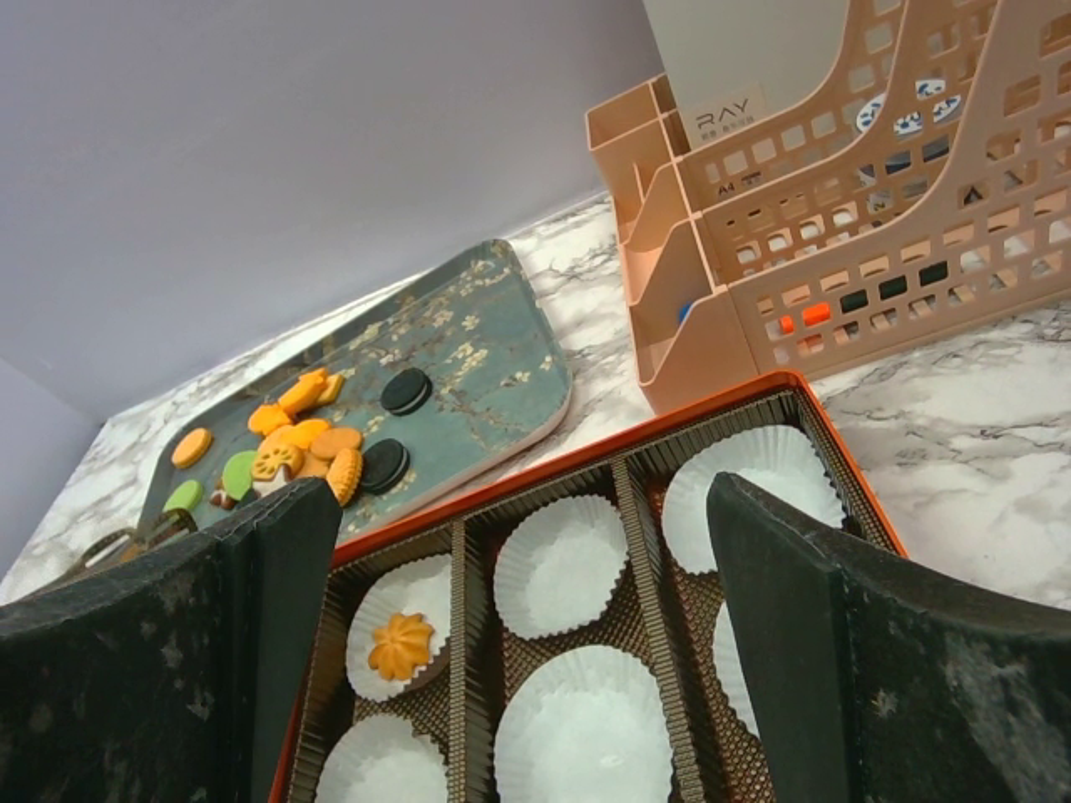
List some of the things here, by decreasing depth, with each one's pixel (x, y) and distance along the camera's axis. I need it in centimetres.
orange cookie: [196, 442], 70.0 cm
orange cookie: [333, 385], 64.3 cm
green round cookie: [186, 496], 64.0 cm
orange cookie: [266, 419], 63.9 cm
orange cookie: [307, 390], 63.1 cm
green round cookie: [236, 474], 58.9 cm
orange cookie: [300, 435], 58.1 cm
black sandwich cookie: [409, 390], 57.1 cm
orange cookie: [332, 442], 56.1 cm
orange cookie: [266, 464], 55.2 cm
green tray: [499, 372], 54.6 cm
black sandwich cookie: [385, 462], 51.8 cm
white paper cup: [424, 584], 42.1 cm
white paper cup: [559, 571], 38.2 cm
white paper cup: [780, 459], 35.3 cm
white paper cup: [380, 758], 35.2 cm
white paper cup: [588, 725], 31.9 cm
brown compartment box: [661, 614], 29.6 cm

